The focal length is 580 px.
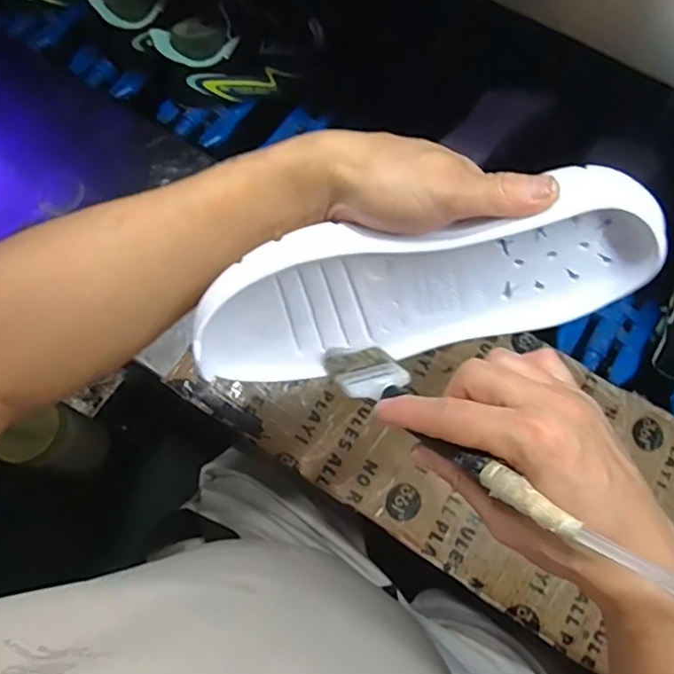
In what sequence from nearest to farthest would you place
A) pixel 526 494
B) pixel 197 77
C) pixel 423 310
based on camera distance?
1. pixel 526 494
2. pixel 423 310
3. pixel 197 77

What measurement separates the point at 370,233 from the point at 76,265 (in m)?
0.16

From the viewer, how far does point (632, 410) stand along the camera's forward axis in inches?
22.62

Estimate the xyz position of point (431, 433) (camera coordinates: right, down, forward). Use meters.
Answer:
(0.047, 0.048, 0.285)

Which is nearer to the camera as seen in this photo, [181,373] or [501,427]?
[501,427]

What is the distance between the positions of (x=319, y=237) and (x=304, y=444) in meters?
0.29

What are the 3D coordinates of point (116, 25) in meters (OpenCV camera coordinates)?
(-0.259, -0.368, 0.698)

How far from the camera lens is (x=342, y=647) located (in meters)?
0.32

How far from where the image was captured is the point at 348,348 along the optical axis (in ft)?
1.22

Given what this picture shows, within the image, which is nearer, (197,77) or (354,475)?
(354,475)

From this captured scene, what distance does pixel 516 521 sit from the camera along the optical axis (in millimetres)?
267

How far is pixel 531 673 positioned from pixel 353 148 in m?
0.57

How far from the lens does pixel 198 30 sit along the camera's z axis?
663 mm

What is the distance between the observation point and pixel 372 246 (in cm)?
32.5

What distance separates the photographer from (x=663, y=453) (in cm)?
55.7

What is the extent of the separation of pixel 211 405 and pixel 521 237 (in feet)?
1.21

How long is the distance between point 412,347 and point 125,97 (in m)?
0.60

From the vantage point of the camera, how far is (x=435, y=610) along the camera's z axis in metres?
0.68

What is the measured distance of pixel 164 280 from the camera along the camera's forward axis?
0.33 metres

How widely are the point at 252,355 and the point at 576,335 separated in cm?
43.0

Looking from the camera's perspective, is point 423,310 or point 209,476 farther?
point 209,476

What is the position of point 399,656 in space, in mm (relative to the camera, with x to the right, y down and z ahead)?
(38, 191, 344)

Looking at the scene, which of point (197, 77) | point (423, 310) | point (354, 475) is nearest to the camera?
point (423, 310)
